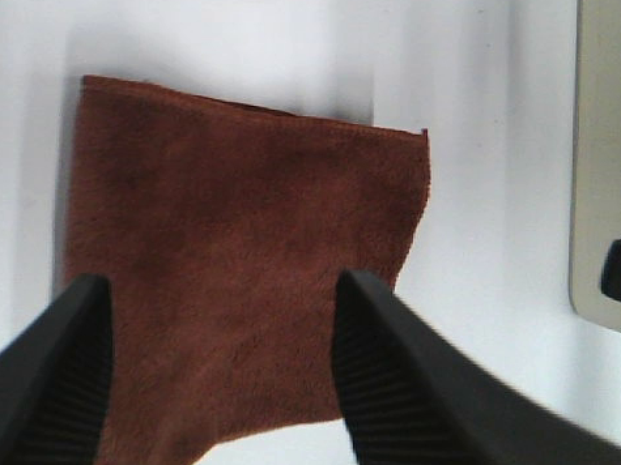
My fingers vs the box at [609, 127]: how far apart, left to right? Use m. 0.261 m right
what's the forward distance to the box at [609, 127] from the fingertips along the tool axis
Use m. 0.301 m
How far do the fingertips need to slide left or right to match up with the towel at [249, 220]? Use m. 0.015 m right
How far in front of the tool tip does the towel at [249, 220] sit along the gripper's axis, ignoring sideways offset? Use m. 0.145 m
